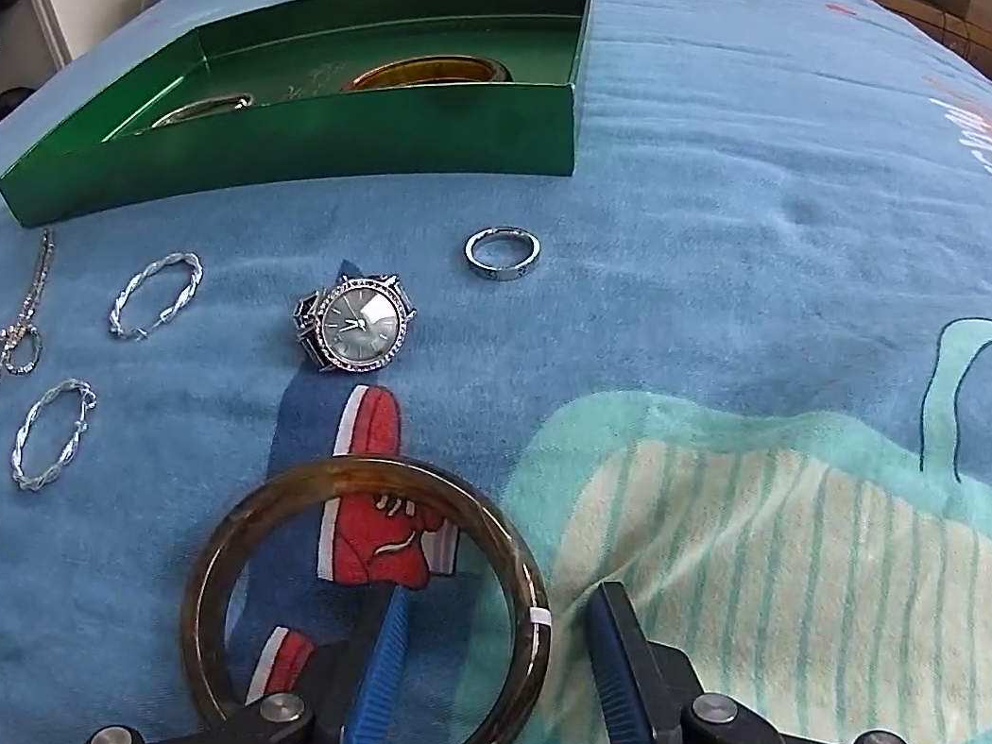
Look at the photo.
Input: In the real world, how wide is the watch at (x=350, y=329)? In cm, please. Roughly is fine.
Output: 3cm
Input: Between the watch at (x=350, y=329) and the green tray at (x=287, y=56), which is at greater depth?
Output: the green tray
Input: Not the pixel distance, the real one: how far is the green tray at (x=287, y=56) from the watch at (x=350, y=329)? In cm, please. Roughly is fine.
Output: 29cm
